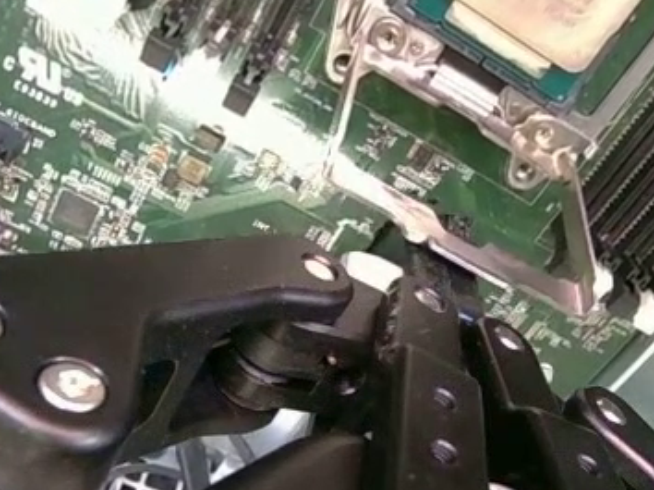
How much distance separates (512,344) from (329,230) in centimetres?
9.1

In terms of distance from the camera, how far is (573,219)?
0.626 feet

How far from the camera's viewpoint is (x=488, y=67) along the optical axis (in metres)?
0.179

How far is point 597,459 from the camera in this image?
0.094 metres

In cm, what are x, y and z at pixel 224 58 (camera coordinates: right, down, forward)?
(-2.4, -4.4, 17.7)

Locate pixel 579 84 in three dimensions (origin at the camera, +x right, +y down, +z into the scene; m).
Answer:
(0.062, -0.039, 0.179)

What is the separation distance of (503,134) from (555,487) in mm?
122

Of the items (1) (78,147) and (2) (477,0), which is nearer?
(2) (477,0)

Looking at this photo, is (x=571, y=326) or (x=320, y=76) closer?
(x=320, y=76)

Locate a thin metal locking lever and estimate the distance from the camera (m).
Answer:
(582, 232), 0.185 m

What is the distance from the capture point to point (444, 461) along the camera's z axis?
3.20 inches

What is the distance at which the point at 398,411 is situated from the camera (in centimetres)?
8.6

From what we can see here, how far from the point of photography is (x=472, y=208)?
0.202 metres

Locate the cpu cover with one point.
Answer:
[396, 39]

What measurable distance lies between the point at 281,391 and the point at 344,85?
98 mm

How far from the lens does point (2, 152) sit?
0.195 metres

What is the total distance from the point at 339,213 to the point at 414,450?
12.9 cm

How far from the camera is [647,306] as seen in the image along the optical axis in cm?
19.6

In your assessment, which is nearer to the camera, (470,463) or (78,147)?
(470,463)
